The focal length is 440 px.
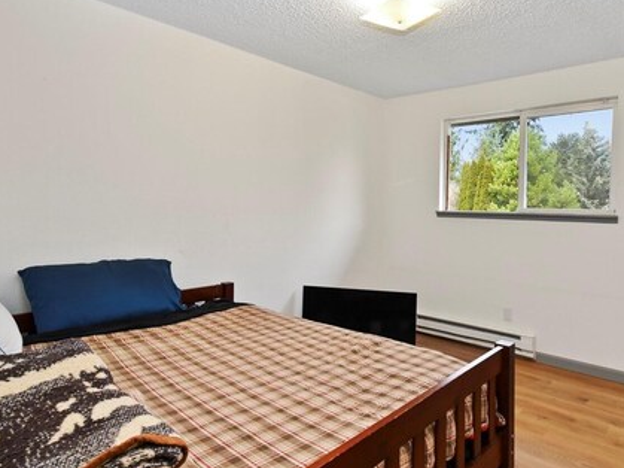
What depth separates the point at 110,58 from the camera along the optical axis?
2764 millimetres

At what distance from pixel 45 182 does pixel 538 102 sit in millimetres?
3296

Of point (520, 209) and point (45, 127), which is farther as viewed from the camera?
point (520, 209)

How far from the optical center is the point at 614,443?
6.77ft

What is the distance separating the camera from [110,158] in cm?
277

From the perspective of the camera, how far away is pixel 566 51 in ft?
9.26

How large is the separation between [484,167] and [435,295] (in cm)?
125

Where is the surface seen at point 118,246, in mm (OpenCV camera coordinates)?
(-1109, 84, 2796)

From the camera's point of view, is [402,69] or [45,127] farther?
[402,69]

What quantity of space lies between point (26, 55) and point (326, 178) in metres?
2.12

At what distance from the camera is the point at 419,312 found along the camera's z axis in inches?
163

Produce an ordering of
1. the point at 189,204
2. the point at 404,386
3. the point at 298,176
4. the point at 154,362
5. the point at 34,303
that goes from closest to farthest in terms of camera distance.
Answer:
the point at 404,386 → the point at 154,362 → the point at 34,303 → the point at 189,204 → the point at 298,176

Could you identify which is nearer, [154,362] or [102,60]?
[154,362]

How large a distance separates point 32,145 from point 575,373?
12.1 ft

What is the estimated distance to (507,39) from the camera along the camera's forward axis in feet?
8.90

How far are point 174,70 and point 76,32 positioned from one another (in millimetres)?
529

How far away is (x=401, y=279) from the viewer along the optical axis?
4324 millimetres

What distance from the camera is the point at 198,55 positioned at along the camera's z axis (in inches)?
122

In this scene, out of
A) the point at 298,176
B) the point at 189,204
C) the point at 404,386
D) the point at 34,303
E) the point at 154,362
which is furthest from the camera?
the point at 298,176

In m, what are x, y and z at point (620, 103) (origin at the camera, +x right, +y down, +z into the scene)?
(2.14, -0.91, 2.86)

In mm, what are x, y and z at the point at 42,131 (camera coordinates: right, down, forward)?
(-1360, -515, 2556)

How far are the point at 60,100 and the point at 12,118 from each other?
0.79 feet

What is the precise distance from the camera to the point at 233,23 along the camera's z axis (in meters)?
2.82
